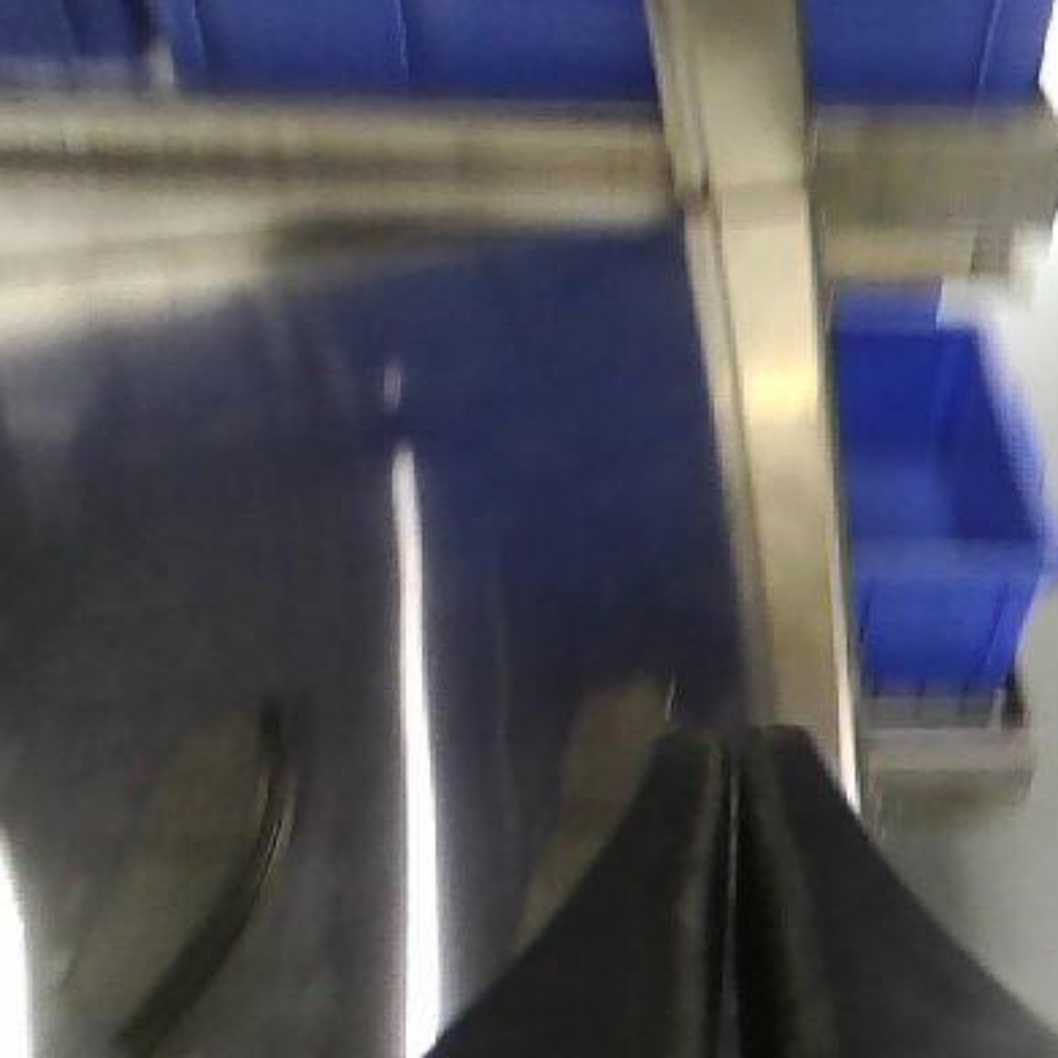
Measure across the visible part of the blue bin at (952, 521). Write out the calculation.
True size ≈ 34.0 cm
Endpoints: (936, 328), (967, 690)
Size in pixels = √((967 − 936)² + (690 − 328)²) = 363 px
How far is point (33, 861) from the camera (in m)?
0.38
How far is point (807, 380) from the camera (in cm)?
50.9
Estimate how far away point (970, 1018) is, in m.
0.07
